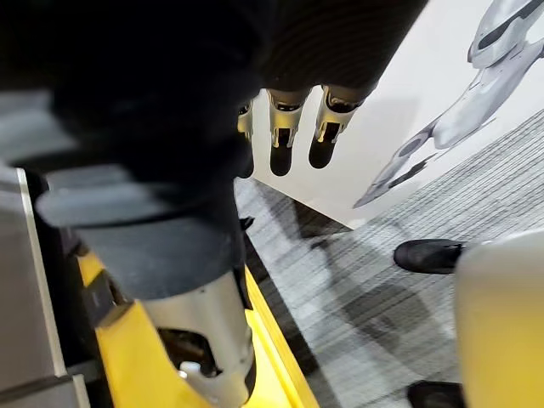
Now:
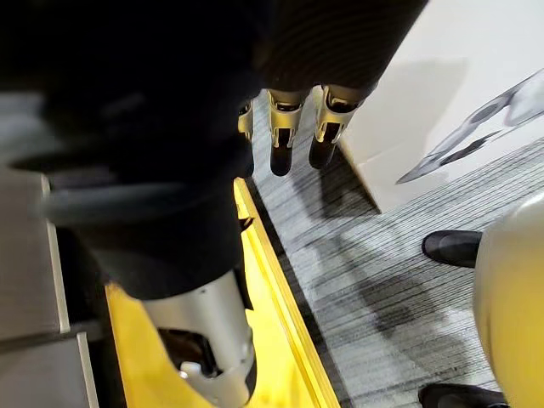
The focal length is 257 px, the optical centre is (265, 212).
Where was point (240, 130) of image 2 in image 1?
on the gripper
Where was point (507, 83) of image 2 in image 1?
[419, 125]
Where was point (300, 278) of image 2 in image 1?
[286, 298]
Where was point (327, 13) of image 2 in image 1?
on the gripper
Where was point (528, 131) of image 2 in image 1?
[469, 145]
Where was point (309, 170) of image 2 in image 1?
[282, 196]
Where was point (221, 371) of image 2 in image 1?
on the gripper
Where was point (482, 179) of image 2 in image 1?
[439, 190]
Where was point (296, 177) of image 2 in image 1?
[271, 202]
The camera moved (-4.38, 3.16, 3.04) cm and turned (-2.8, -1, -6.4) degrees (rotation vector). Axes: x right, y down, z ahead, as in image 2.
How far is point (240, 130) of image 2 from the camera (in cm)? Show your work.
Same point in image 1: it moves with the camera, so can't triangulate
Depth ≈ 13.0 cm
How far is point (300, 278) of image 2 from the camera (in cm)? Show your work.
Same point in image 1: (286, 298)
Lens distortion: small
Without the rotation = (286, 298) rotated by (2.8, 1, 6.4) degrees = (281, 286)
Parallax in x = 281 − 300 = -19 px
Pixels from centre = 281 − 265 = 16 px
Depth = (focal length × move right − pixels from centre × move ahead) ÷ parallax = (257 × (-4.38) − 16 × 3.04) ÷ (-19) = (-1125.66 − 48.64) ÷ (-19) = -1174.3 ÷ (-19) = 61.8 cm
